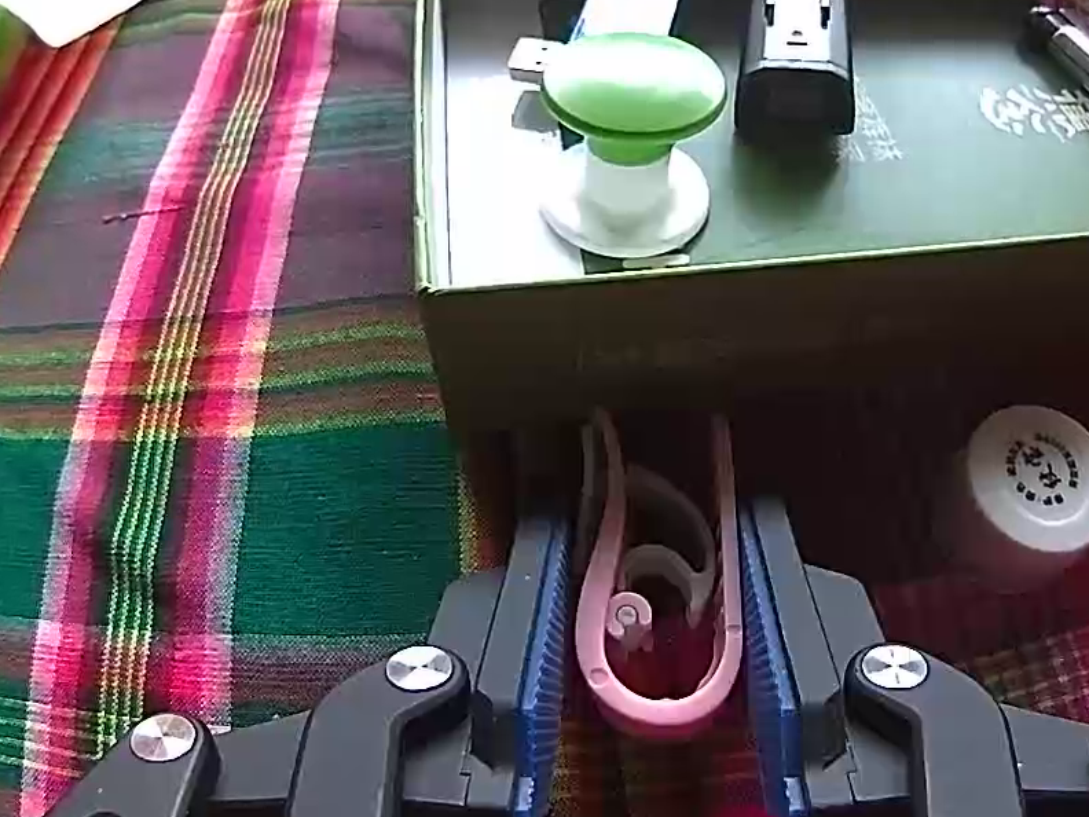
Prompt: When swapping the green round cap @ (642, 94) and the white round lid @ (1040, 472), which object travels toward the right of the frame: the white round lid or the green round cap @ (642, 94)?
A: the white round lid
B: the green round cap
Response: B

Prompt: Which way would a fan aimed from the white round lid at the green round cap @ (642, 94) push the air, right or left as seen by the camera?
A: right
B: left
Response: B

